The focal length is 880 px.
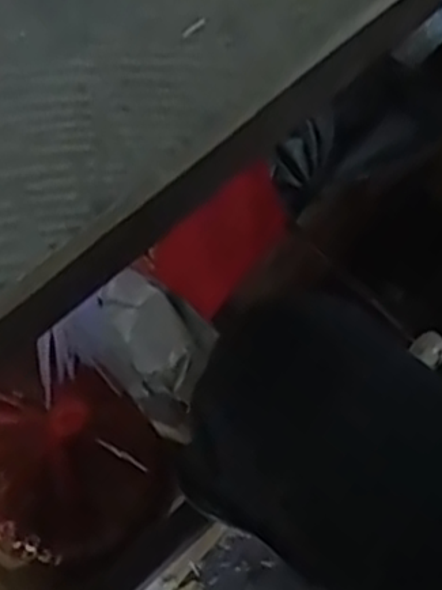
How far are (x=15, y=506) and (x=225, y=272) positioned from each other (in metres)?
0.355

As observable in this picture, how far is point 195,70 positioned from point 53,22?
6.5 cm

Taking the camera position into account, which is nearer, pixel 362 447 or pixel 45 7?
pixel 45 7

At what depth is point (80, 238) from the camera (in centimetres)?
32.4

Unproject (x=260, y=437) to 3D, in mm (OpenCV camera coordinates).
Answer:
(21, 77, 468)

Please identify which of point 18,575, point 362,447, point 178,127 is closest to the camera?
point 178,127

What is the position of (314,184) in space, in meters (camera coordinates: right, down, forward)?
(0.110, -0.128, 1.055)

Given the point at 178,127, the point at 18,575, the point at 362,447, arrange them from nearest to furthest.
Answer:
the point at 178,127, the point at 362,447, the point at 18,575

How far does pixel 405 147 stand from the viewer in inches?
42.26

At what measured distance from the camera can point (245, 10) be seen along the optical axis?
0.380 metres

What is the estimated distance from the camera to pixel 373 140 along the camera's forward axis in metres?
1.059

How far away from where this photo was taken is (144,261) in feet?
2.749

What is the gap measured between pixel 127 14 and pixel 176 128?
65mm

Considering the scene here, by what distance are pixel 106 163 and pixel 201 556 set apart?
81.1cm

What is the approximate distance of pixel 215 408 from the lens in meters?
0.497

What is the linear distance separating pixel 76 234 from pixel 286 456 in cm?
19.5

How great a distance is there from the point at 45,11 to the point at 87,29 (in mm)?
21

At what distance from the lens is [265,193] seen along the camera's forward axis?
2.669 feet

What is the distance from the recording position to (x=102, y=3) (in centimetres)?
38.3

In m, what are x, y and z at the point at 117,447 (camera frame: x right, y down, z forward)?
(-0.120, 0.178, 1.003)

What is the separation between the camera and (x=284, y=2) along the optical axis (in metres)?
0.383

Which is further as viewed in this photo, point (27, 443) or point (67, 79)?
point (27, 443)

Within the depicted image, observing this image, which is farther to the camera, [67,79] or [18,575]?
[18,575]
